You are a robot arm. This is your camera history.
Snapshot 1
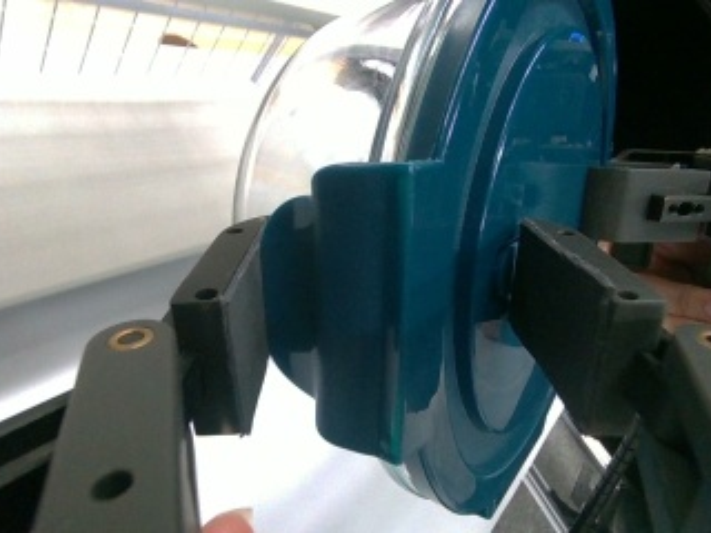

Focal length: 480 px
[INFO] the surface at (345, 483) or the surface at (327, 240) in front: surface at (327, 240)
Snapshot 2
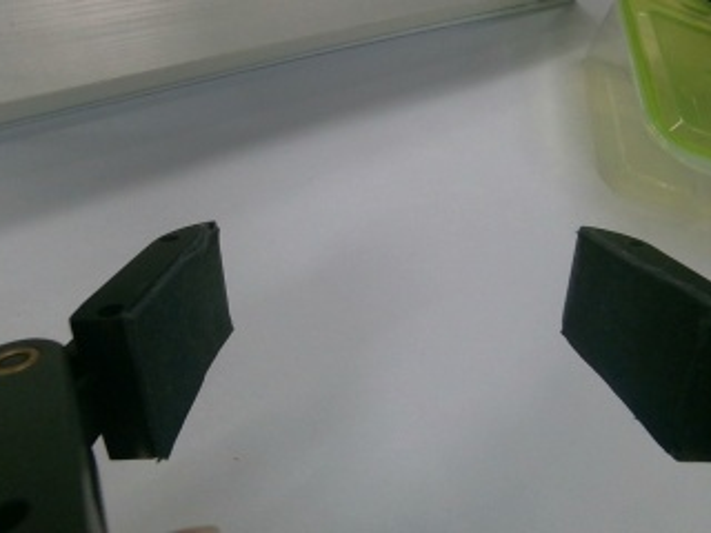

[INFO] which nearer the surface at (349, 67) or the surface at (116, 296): surface at (116, 296)
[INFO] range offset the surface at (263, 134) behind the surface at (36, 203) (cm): 4
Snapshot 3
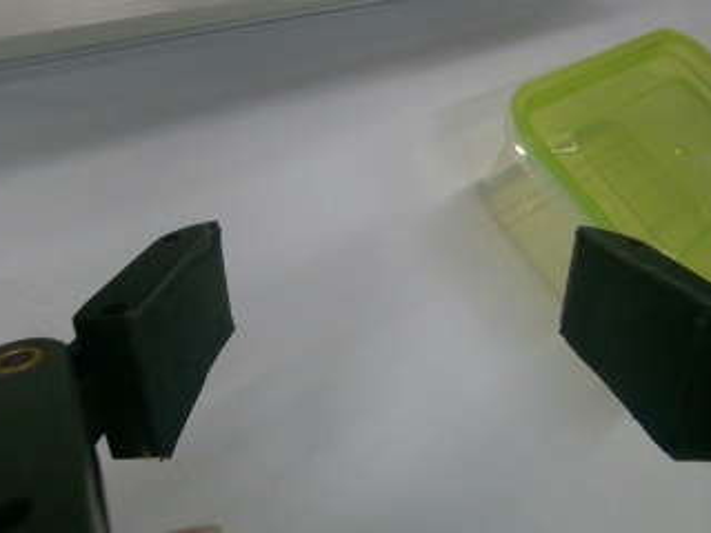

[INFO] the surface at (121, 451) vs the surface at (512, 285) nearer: surface at (121, 451)
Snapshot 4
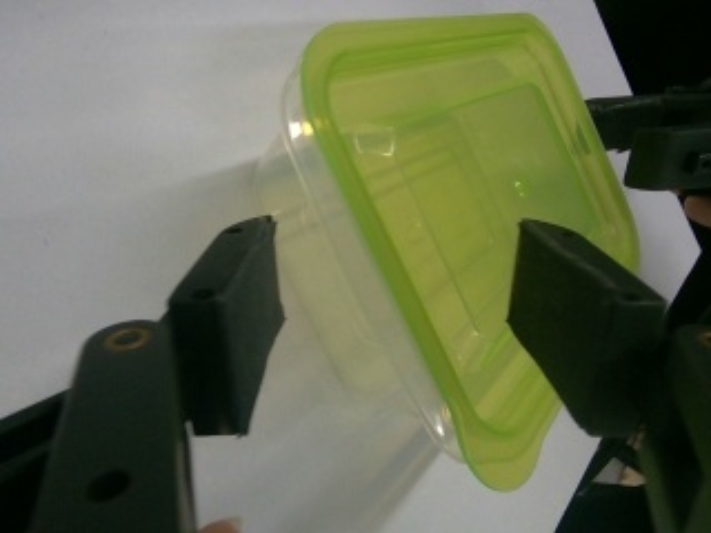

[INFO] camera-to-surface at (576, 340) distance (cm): 8
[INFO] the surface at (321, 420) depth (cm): 14
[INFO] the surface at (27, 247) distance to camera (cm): 10
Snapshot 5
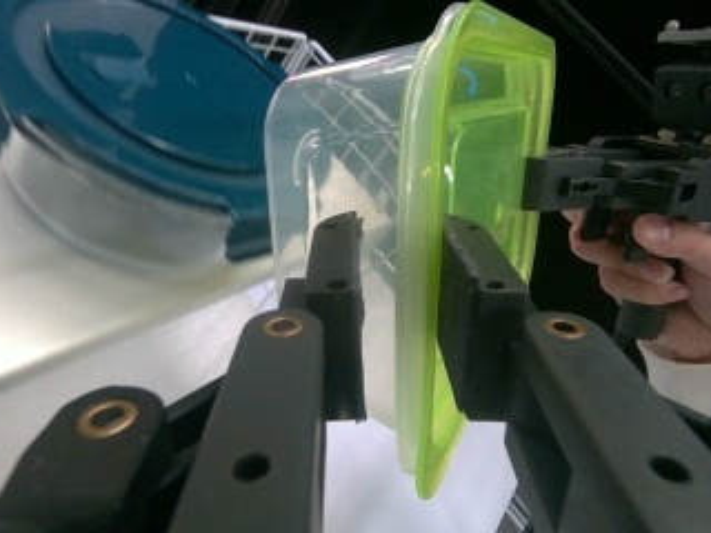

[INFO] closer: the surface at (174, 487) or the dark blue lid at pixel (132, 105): surface at (174, 487)
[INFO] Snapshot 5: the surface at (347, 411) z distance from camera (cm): 9
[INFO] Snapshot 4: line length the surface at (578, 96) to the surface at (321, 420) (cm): 16
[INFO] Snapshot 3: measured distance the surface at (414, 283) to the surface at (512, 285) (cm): 5
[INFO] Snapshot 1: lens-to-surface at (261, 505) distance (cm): 28
